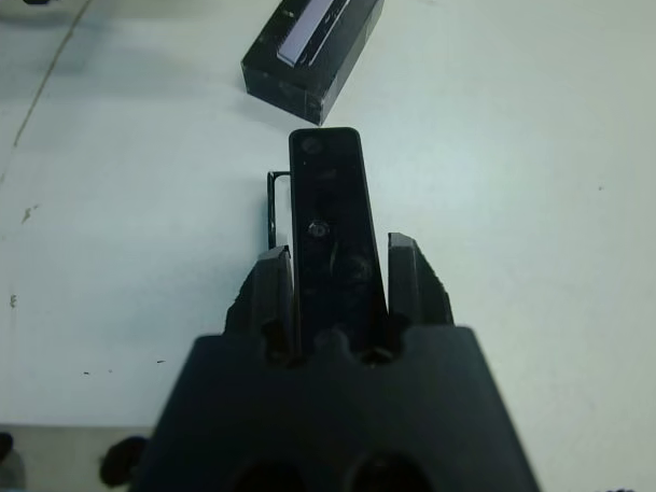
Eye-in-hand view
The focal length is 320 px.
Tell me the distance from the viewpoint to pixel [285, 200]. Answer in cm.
Maybe 17.9 cm.

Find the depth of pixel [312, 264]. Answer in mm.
Roughly 113 mm from the viewpoint.

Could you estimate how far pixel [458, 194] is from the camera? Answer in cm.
About 21.1 cm.

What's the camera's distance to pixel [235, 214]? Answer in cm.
I'd say 19.7 cm.

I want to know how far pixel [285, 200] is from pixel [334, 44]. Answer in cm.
Best guess: 10.8 cm.

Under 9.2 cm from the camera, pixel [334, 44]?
no

